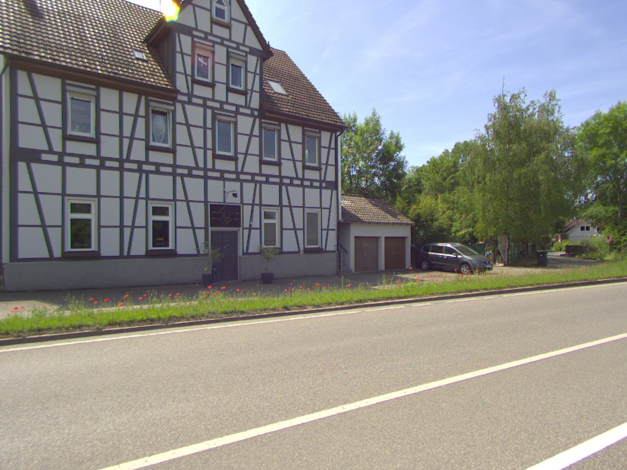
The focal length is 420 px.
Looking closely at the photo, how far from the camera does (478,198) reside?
31.7m

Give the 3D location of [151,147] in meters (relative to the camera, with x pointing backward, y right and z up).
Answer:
(-17.34, -6.94, 3.60)

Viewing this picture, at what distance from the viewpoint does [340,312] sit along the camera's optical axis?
8.11m

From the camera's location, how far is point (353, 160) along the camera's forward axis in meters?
31.3

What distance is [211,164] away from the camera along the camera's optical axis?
19241 mm

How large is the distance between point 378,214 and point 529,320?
19.6m

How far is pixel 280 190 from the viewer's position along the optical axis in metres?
21.9

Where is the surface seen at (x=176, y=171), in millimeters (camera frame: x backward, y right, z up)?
(-18094, -6104, 2696)

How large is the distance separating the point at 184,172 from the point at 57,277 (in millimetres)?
6656

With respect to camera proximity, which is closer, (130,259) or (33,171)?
(33,171)

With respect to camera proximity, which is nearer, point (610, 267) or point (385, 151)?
point (610, 267)

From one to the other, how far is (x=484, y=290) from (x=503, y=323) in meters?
4.70

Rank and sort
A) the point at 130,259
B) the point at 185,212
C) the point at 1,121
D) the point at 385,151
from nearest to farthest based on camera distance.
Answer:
the point at 1,121
the point at 130,259
the point at 185,212
the point at 385,151

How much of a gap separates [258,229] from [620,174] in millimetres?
44745

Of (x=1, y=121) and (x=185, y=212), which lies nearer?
(x=1, y=121)

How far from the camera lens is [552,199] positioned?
32130 millimetres

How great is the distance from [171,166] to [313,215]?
8.55 metres

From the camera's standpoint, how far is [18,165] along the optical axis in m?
14.2

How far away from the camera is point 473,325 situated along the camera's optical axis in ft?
24.2

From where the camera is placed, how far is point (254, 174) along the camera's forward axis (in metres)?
20.8

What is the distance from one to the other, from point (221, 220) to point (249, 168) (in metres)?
3.03

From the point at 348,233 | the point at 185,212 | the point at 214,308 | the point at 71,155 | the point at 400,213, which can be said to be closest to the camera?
the point at 214,308

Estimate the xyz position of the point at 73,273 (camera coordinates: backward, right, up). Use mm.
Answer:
(-15198, -9147, -1398)
